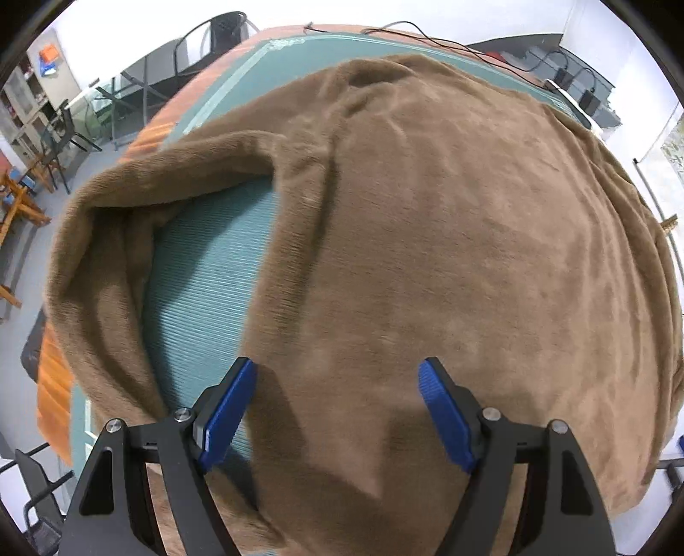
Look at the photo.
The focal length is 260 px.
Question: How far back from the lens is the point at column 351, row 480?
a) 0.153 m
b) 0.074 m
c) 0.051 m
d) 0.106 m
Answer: d

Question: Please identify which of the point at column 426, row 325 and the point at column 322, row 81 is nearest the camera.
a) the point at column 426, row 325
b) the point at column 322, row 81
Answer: a

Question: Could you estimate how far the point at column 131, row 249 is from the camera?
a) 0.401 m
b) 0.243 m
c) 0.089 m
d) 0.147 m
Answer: d

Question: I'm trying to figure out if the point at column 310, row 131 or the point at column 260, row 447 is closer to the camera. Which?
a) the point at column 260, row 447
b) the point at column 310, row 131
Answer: a

